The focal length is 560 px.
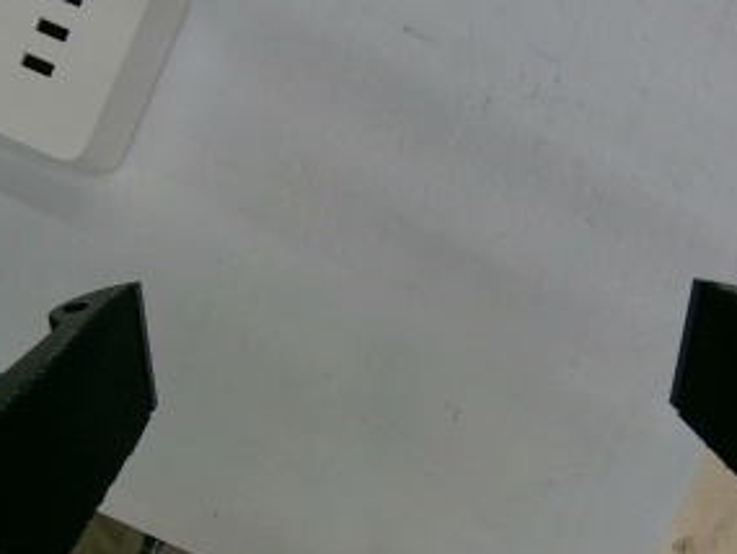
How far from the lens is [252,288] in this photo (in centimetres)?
23.3

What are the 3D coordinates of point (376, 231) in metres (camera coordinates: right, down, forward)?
(0.003, -0.019, 0.233)

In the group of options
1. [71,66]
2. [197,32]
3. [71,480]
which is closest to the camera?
[71,480]

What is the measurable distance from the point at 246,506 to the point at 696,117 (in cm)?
24.7

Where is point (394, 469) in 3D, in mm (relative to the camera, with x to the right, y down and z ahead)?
(11, 80, 236)

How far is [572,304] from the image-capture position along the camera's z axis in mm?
235

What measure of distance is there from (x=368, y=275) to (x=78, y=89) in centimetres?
13.0

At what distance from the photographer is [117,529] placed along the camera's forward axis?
0.806 feet

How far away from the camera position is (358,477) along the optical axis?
236 mm

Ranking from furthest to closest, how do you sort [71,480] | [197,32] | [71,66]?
[197,32] > [71,66] > [71,480]

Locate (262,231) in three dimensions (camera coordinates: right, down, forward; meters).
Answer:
(-0.044, -0.019, 0.232)

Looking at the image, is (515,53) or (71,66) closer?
(71,66)

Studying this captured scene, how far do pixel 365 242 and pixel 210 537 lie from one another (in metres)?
0.141

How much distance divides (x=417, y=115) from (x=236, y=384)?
13.5cm

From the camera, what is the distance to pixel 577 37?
231 millimetres

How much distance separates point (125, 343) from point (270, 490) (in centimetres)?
16.4

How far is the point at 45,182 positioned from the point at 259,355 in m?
0.116

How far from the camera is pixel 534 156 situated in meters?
0.232

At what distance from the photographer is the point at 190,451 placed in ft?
0.771

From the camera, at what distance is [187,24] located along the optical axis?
22.9 cm

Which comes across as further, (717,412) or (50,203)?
(50,203)

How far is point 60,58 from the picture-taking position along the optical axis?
7.89 inches
